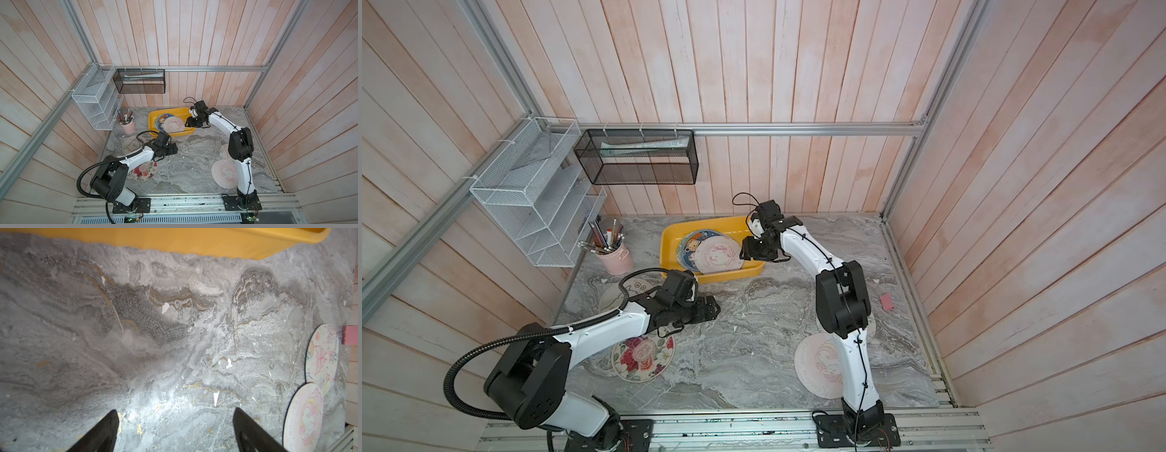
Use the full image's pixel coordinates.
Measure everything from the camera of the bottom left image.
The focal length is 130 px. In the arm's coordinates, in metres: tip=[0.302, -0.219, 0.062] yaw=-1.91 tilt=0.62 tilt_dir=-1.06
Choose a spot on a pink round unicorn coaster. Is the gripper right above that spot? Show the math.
Pink round unicorn coaster: pixel (304, 417)
Where the gripper would land: (158, 389)
Error right in the picture ≈ 0.331 m
Error up in the picture ≈ -0.111 m
Picture right, in the arm's axes = (cos(yaw), sin(yaw)) = (cos(-1.91), sin(-1.91)) = (-0.333, -0.943)
Picture up, in the arm's axes = (-sin(yaw), cos(yaw)) = (0.943, -0.333)
Move = error right · picture right + error up · picture up = 0.331 · (-0.333, -0.943) + (-0.111) · (0.943, -0.333) = (-0.215, -0.275) m
Goal = tip + move = (0.302, -0.219) + (-0.215, -0.275) = (0.087, -0.494) m
Length of the move = √((-0.215)² + (-0.275)²) = 0.349 m
Lined up (within 0.02 m)? 0.349 ≥ 0.02, so no
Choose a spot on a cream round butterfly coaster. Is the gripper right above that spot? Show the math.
Cream round butterfly coaster: pixel (322, 356)
Where the gripper would land: (158, 389)
Error right in the picture ≈ 0.402 m
Error up in the picture ≈ 0.012 m
Picture right, in the arm's axes = (cos(yaw), sin(yaw)) = (cos(-1.91), sin(-1.91)) = (-0.333, -0.943)
Picture up, in the arm's axes = (-sin(yaw), cos(yaw)) = (0.943, -0.333)
Move = error right · picture right + error up · picture up = 0.402 · (-0.333, -0.943) + 0.012 · (0.943, -0.333) = (-0.123, -0.383) m
Goal = tip + move = (0.302, -0.219) + (-0.123, -0.383) = (0.179, -0.602) m
Length of the move = √((-0.123)² + (-0.383)²) = 0.402 m
Lined up (within 0.02 m)? 0.402 ≥ 0.02, so no
